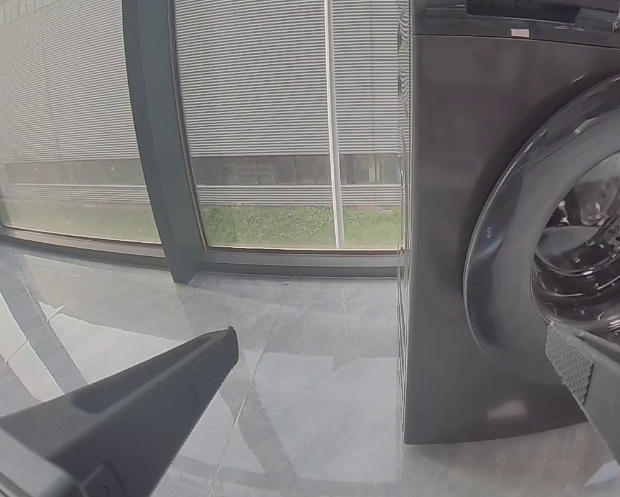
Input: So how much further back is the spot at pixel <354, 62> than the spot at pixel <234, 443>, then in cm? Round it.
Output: about 15 centimetres
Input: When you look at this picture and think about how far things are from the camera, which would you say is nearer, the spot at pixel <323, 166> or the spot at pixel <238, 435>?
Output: the spot at pixel <238, 435>
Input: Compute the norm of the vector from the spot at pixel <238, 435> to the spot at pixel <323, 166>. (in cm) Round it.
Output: about 76 centimetres
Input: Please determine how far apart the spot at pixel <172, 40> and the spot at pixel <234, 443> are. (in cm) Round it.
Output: about 111 centimetres
